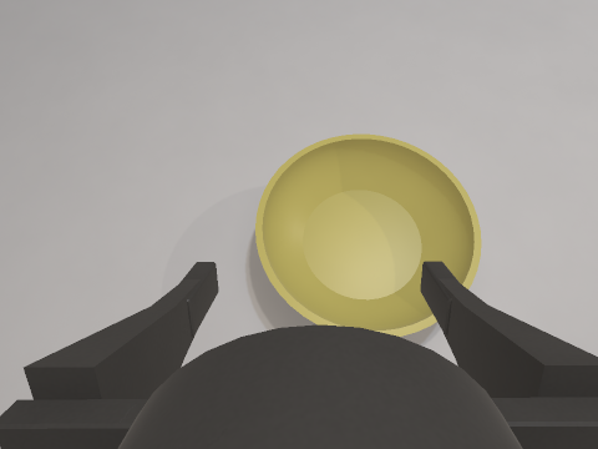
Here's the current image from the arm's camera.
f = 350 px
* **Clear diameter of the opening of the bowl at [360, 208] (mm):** 144
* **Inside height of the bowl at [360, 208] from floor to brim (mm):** 32
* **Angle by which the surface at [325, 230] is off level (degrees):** 0
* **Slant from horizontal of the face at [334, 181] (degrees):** 37
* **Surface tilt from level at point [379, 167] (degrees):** 44
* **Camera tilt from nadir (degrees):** 26
